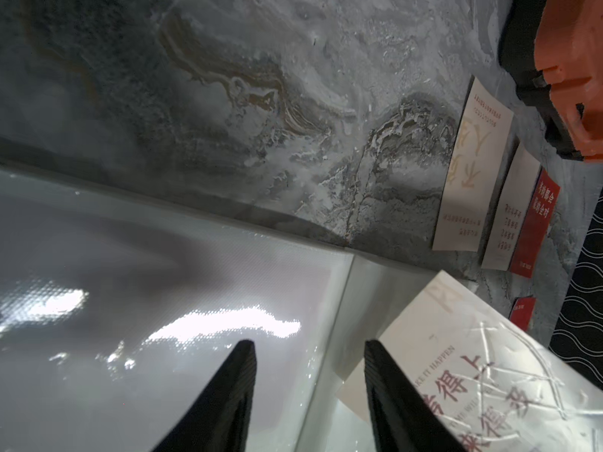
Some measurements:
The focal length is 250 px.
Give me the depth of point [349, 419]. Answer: 17.4 centimeters
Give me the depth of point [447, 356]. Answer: 13.6 centimeters
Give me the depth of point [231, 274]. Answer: 12.2 centimeters
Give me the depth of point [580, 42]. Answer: 17.6 centimeters
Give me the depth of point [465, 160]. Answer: 22.6 centimeters
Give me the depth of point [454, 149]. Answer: 21.2 centimeters
